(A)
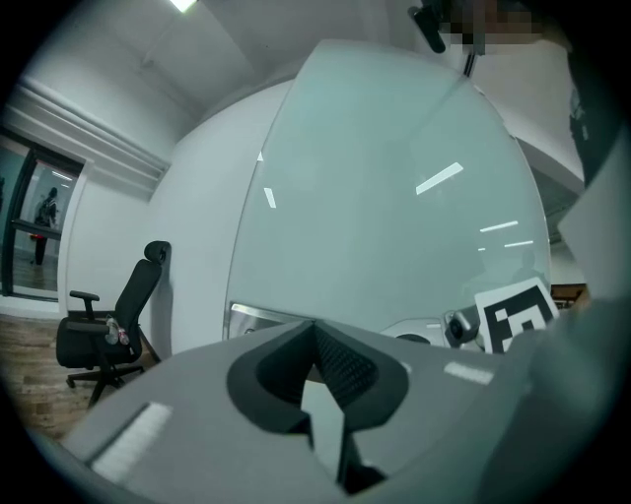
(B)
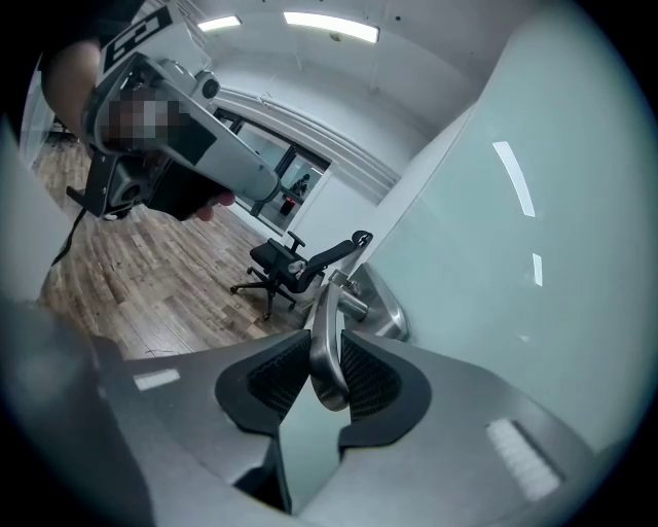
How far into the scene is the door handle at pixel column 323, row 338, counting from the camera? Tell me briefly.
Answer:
Roughly 0.099 m.
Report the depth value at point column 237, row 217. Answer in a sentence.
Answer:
I'd estimate 2.215 m.
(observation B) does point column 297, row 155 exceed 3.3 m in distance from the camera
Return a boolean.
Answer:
False
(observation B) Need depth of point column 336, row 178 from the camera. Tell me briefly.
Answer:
Estimated at 2.199 m.
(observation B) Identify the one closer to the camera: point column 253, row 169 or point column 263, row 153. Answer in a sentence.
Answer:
Point column 253, row 169 is closer to the camera.
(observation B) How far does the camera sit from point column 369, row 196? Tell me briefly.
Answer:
Around 2.243 m.
